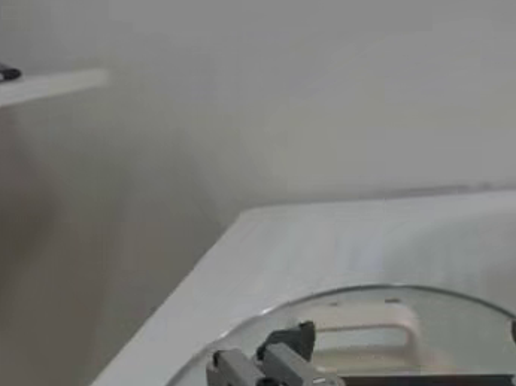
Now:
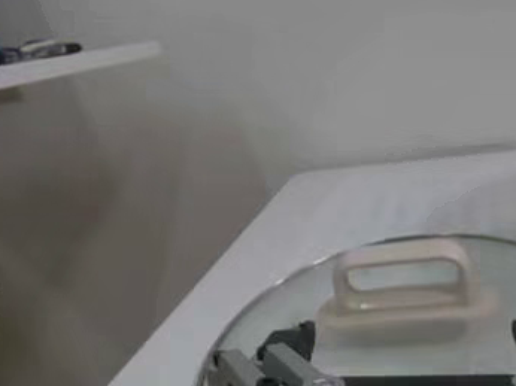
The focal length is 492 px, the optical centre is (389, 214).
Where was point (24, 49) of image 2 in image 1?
out of view
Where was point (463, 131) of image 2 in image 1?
[419, 174]
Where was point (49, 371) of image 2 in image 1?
out of view
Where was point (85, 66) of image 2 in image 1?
[27, 95]
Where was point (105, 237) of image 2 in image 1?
[38, 266]
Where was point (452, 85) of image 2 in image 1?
[410, 128]
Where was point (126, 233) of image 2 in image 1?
[62, 262]
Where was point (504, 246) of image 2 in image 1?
[456, 300]
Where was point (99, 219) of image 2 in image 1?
[33, 248]
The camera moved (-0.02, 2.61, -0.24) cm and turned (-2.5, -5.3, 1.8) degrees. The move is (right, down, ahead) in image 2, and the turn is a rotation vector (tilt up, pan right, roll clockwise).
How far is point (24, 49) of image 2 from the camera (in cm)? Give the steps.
Same point in image 1: out of view, so can't triangulate
Depth by eye: about 51.8 cm
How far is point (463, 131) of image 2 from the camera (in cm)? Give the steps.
Same point in image 1: (419, 174)
Lens distortion: small
With the camera's turn undone = (419, 174) rotated by (2.5, 5.3, -1.8) degrees = (464, 150)
Parallax in y = 150 - 131 = 19 px
Pixels from centre = 150 - 214 = -64 px
Depth = (focal length * move down - pixels from centre * move ahead) / parallax = (492 * 2.61 - (-64) * (-0.24)) / 19 = (1284.12 - 15.36) / 19 = 1268.76 / 19 = 66.8 cm
